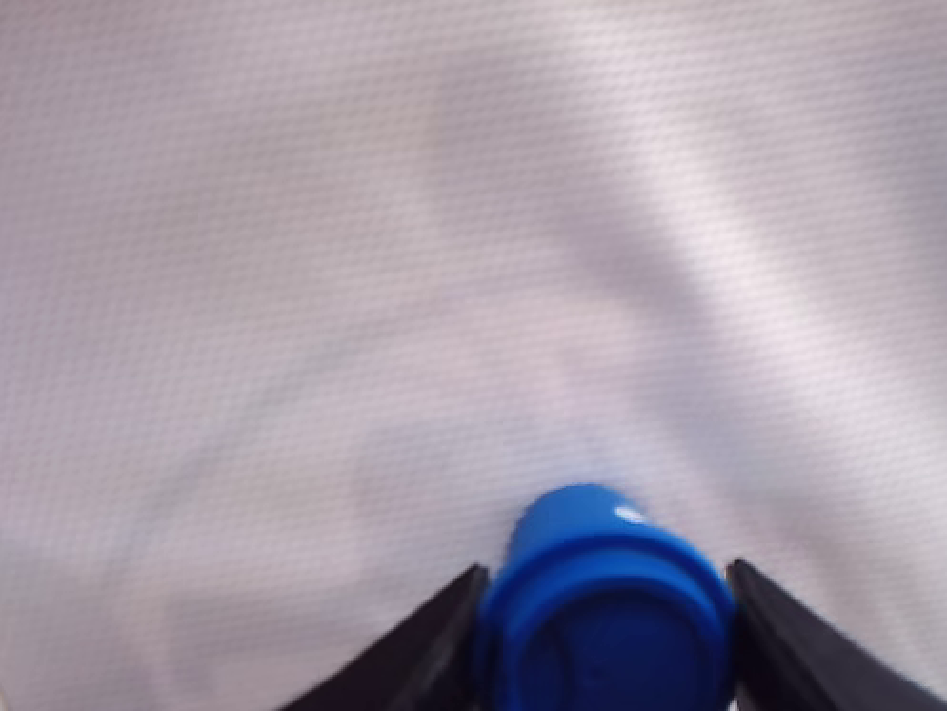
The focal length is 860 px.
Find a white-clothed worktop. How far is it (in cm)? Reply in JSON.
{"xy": [564, 222], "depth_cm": 14.1}
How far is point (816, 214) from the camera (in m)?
0.146
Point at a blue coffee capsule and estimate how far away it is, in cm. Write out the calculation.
Position in the image: (604, 668)
Endpoints: (487, 588), (729, 706)
Size in pixels = sqrt((729 - 487)^2 + (706 - 588)^2) = 269 px
True size ≈ 3.4 cm
Depth = focal length * true size / size in pixels = 860 * 3.4 / 269 = 10.9 cm
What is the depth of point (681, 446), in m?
0.153
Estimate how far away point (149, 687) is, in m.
0.151
